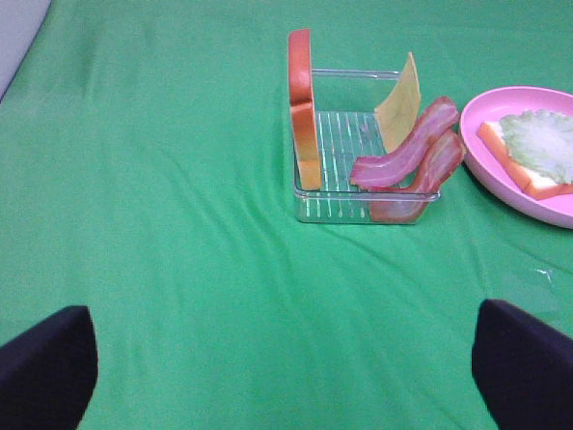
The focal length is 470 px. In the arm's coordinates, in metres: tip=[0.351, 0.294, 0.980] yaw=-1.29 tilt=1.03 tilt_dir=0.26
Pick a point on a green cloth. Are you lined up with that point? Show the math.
Green cloth: at (263, 337)
Going straight down, the gripper lands: below the picture
Error right in the picture: about -0.002 m
Error up in the picture: about 0.107 m
Picture right, in the arm's axes = (cos(yaw), sin(yaw)) = (cos(-1.29), sin(-1.29)) = (0.277, -0.961)
Picture up, in the arm's axes = (-sin(yaw), cos(yaw)) = (0.961, 0.277)
Move = error right * picture right + error up * picture up = -0.002 * (0.277, -0.961) + 0.107 * (0.961, 0.277) = (0.102, 0.032) m
Goal = tip + move = (0.351, 0.294) + (0.102, 0.032) = (0.453, 0.326) m
Length of the move = sqrt(0.102^2 + 0.032^2) = 0.107 m
Lined up (within 0.02 m)? 0.107 >= 0.02, so no
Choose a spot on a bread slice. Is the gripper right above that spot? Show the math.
Bread slice: at (540, 187)
Going straight down, the gripper lands: below the picture
Error right in the picture: about 0.270 m
Error up in the picture: about 0.265 m
Picture right, in the arm's axes = (cos(yaw), sin(yaw)) = (cos(-1.29), sin(-1.29)) = (0.277, -0.961)
Picture up, in the arm's axes = (-sin(yaw), cos(yaw)) = (0.961, 0.277)
Move = error right * picture right + error up * picture up = 0.270 * (0.277, -0.961) + 0.265 * (0.961, 0.277) = (0.329, -0.186) m
Goal = tip + move = (0.351, 0.294) + (0.329, -0.186) = (0.680, 0.108) m
Length of the move = sqrt(0.329^2 + (-0.186)^2) = 0.378 m
Lined up (within 0.02 m)? 0.378 >= 0.02, so no
